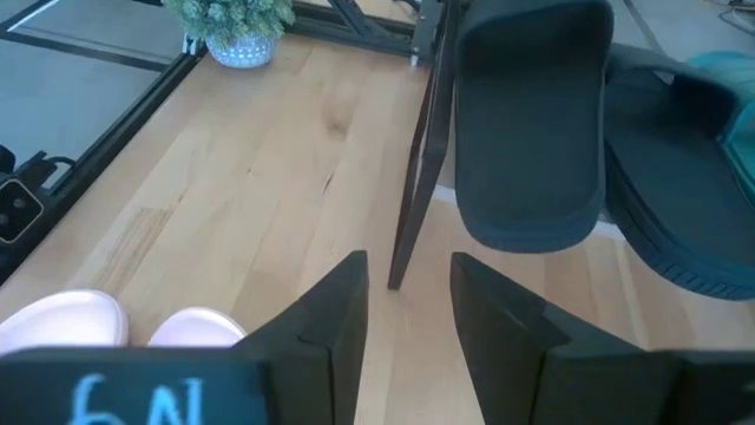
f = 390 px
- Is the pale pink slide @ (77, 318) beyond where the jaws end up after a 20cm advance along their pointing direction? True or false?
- False.
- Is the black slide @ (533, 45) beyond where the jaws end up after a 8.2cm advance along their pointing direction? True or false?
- True.
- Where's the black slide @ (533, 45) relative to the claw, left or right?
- Right.
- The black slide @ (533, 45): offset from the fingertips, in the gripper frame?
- Right: 9.0cm, up: 7.0cm, forward: 17.2cm.
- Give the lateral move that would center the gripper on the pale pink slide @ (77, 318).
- Left: 22.9cm.
